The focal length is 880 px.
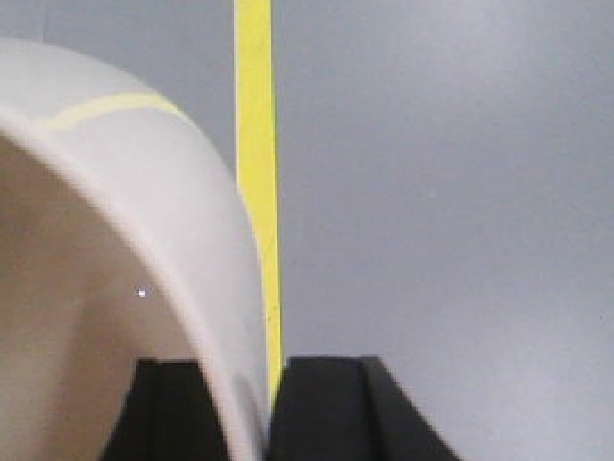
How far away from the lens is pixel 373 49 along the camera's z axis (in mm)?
1374

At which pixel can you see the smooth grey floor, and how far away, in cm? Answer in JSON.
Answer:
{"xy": [543, 50], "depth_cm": 135.4}

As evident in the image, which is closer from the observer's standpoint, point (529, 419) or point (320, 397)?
point (320, 397)

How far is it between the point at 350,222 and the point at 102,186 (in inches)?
45.63

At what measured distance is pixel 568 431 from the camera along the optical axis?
1.099 m

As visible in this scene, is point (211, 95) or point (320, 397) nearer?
point (320, 397)

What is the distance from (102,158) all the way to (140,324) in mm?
88

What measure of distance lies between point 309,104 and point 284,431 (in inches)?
49.59

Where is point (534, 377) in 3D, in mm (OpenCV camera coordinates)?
(284, 184, 1145)

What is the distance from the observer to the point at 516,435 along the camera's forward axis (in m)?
1.093

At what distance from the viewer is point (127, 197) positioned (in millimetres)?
96

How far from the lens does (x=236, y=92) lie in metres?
1.333

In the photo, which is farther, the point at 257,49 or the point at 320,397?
the point at 257,49

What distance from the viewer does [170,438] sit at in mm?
96

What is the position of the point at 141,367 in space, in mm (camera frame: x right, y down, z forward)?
(-21, 17, 112)

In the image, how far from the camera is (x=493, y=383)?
3.758ft

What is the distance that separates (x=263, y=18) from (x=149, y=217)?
4.357 ft

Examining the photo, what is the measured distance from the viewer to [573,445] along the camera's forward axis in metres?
1.080
